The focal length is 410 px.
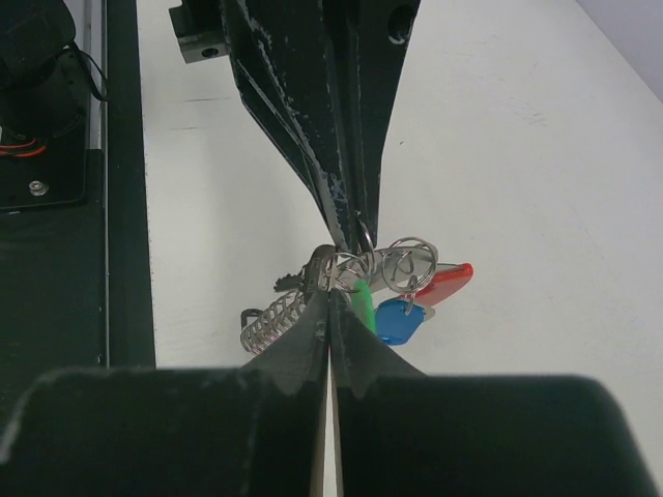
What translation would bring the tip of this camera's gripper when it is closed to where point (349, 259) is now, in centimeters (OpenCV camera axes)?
(0.8, -1.6, 0.3)

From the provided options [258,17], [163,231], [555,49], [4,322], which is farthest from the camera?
[555,49]

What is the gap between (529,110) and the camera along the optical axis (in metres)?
0.523

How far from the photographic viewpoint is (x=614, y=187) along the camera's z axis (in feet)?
1.572

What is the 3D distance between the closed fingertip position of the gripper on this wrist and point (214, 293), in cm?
21.3

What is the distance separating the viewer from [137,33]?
18.81 inches

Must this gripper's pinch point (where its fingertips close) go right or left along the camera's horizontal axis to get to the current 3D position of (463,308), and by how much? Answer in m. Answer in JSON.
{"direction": "right", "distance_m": 0.121}

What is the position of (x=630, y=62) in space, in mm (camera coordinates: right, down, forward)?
(455, -293, 613)

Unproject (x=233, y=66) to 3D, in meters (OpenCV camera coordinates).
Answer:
(-0.035, -0.067, 0.143)

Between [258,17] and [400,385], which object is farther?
[258,17]

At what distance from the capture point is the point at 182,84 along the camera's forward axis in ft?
1.465

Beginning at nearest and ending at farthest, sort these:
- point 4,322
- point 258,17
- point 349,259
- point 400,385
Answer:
point 400,385, point 258,17, point 349,259, point 4,322

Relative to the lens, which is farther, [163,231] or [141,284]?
[163,231]

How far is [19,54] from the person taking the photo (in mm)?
286

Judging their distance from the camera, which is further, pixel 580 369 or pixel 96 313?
pixel 580 369

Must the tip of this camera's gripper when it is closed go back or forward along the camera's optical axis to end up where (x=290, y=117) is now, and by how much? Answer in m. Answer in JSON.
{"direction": "back", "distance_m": 0.028}

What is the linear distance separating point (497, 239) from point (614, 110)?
0.320 m

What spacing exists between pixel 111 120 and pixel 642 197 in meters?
0.606

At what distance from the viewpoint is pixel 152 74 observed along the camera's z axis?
1.465 ft

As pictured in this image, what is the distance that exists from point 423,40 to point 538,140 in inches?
8.36

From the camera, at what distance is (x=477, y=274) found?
38.9cm

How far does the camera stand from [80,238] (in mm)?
338

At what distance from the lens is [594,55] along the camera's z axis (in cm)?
61.3

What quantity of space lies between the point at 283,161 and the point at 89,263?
0.201 m

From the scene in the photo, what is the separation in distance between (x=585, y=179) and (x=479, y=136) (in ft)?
0.449

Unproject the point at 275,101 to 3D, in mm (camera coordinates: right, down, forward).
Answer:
(-19, -51, 136)

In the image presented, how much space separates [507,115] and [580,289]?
240 millimetres
